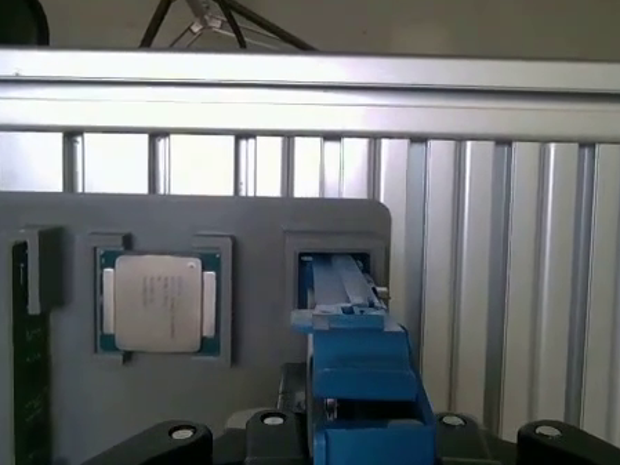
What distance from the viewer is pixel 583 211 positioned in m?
0.257

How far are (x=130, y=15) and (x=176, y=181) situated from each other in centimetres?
93.7

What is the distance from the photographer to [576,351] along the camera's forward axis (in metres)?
0.263

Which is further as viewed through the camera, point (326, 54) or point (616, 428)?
point (616, 428)

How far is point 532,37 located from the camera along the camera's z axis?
106.3cm

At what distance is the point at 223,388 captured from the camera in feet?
0.821

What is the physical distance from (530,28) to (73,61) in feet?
3.408

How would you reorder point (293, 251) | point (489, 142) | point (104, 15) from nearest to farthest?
point (293, 251), point (489, 142), point (104, 15)

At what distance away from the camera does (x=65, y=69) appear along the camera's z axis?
0.242 meters

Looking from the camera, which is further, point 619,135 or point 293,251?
point 619,135

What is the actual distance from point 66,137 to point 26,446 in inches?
5.40

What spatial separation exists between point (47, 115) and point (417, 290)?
0.623 ft

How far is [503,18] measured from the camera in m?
1.057

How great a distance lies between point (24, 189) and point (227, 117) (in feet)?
0.326

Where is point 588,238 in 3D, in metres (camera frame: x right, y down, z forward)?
(0.133, 0.003, 0.258)

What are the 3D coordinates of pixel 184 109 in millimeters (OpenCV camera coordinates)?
(-58, -56, 245)

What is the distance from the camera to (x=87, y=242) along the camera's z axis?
0.776ft

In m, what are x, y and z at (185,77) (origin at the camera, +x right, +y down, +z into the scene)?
(-0.057, -0.071, 0.244)

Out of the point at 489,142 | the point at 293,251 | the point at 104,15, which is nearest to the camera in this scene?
the point at 293,251

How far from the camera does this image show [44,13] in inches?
40.87

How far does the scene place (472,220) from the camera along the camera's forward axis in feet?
0.837

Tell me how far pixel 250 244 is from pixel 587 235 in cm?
16.0

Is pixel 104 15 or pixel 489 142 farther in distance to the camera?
pixel 104 15
